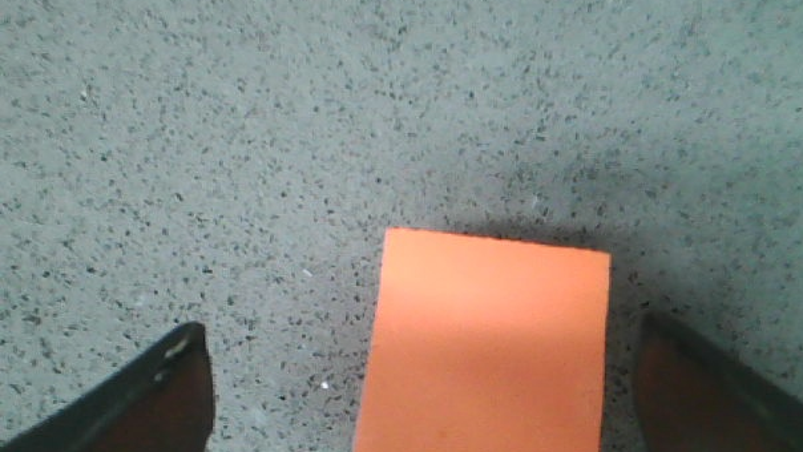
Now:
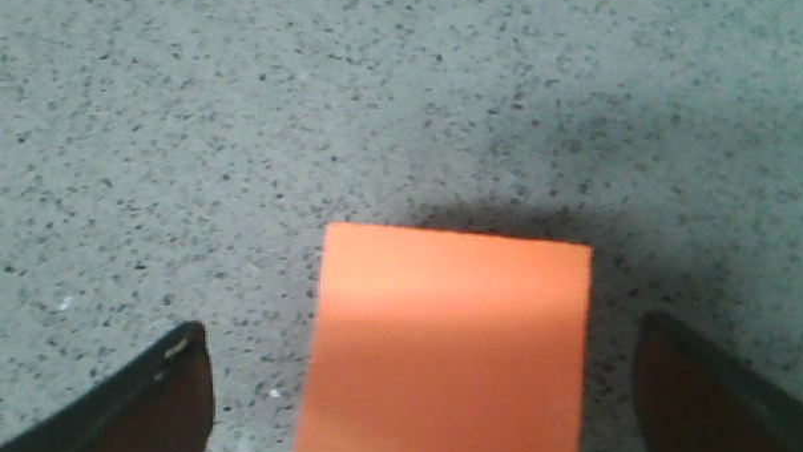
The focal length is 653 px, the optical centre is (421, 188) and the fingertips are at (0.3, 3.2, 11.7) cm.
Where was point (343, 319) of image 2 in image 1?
[399, 310]
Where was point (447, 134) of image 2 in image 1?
[478, 161]
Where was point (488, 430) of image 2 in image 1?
[523, 409]
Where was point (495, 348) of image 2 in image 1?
[529, 340]
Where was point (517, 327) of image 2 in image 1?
[548, 322]
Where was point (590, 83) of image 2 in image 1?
[605, 119]
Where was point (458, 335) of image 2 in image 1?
[497, 328]
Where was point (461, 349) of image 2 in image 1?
[500, 340]
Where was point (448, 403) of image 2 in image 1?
[489, 387]
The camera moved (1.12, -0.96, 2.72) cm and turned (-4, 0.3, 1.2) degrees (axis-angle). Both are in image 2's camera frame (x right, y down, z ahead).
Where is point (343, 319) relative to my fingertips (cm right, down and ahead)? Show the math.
Same point in image 1: (399, 310)
Lens distortion: small
Corrected for the turn = (399, 310) rotated by (4, -0.3, -1.2) degrees = (398, 264)
Parallax in x = 398 - 343 = 55 px
Pixels from centre = 398 - 421 = -23 px
Depth = (focal length * move right - pixels from centre * move ahead) / parallax = (653 * 1.12 - (-23) * 2.72) / 55 = (731.36 - (-62.56)) / 55 = 793.92 / 55 = 14.4 cm
Right of the camera = (x - centre x) * depth / focal length = (343 - 421) * 14.4 / 653 = -1.7 cm
Down from the camera = (y - centre y) * depth / focal length = (319 - 188) * 14.4 / 653 = 2.9 cm
From the fingertips = (right, down, depth) - fingertips = (-1.7, 2.9, 14.4) - (0.3, 3.2, 11.7) = (-2.0, -0.3, 2.7) cm
Between the fingers? no
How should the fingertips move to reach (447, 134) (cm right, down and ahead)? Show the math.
Same point in image 1: (478, 161)
Lens distortion: small
Corrected for the turn = (478, 161) rotated by (4, -0.3, -1.2) degrees = (474, 114)
Parallax in x = 474 - 447 = 27 px
Pixels from centre = 474 - 421 = 53 px
Depth = (focal length * move right - pixels from centre * move ahead) / parallax = (653 * 1.12 - 53 * 2.72) / 27 = (731.36 - 144.16) / 27 = 587.2 / 27 = 21.7 cm
Right of the camera = (x - centre x) * depth / focal length = (447 - 421) * 21.7 / 653 = 0.9 cm
Down from the camera = (y - centre y) * depth / focal length = (134 - 188) * 21.7 / 653 = -1.8 cm
From the fingertips = (right, down, depth) - fingertips = (0.9, -1.8, 21.7) - (0.3, 3.2, 11.7) = (0.6, -5.0, 10.0) cm
Between the fingers? no
